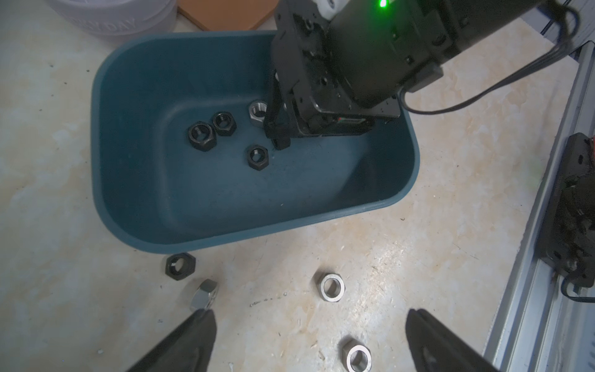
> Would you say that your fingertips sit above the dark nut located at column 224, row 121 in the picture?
no
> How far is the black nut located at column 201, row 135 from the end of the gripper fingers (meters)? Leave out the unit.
0.191
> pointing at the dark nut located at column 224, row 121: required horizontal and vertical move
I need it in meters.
0.085 left, then 0.053 up
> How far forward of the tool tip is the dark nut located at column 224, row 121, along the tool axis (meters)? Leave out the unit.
0.168
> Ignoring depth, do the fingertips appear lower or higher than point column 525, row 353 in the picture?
higher
